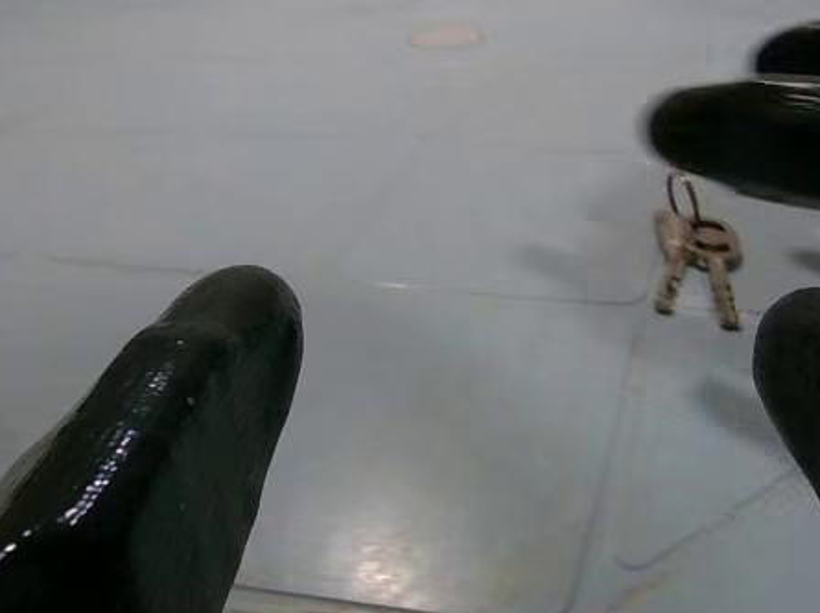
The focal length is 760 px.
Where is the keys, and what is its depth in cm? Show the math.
Position in the image: (695, 258)
Endpoints: (662, 253), (743, 253)
Size in the image = 743 − 662 = 81 px
True size ≈ 2.5 cm
Distance from the camera = focal length × true size / size in the image = 760 × 2.5 / 81 = 23.5 cm
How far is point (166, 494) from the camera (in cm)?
6.3
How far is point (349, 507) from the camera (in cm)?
16.7
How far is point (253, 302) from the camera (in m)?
0.092
